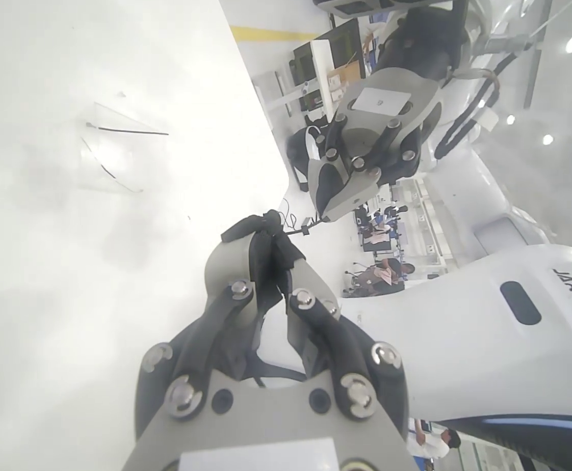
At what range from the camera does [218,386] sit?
2.52 inches

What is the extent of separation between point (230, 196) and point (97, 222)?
11.29 inches

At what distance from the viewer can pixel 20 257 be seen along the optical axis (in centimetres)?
22.0

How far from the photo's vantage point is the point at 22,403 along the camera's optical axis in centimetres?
20.6

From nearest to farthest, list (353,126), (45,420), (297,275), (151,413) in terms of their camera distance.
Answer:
(151,413) < (297,275) < (353,126) < (45,420)

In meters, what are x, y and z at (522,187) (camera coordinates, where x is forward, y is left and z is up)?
(4.536, -4.468, 0.899)

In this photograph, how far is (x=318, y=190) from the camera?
18.8 centimetres

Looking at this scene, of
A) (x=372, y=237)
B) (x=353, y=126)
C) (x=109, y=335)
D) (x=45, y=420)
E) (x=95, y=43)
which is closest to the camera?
(x=353, y=126)

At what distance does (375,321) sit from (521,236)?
0.294 meters

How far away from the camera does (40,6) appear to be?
0.260m

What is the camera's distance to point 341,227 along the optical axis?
4540mm

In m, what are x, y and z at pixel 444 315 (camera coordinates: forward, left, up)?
(0.368, -0.250, -0.128)

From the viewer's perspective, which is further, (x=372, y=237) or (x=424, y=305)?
(x=372, y=237)

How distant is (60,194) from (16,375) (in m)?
0.189

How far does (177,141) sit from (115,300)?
0.292 meters

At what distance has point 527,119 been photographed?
4.460m

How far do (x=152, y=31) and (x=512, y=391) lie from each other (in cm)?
76.0

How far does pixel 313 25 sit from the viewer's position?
4366mm

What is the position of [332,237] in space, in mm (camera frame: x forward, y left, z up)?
(3964, -793, -43)

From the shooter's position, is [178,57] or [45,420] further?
[178,57]

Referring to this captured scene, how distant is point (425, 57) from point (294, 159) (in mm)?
2542

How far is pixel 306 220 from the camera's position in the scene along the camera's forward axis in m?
2.907

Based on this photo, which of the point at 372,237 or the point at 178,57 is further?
the point at 372,237
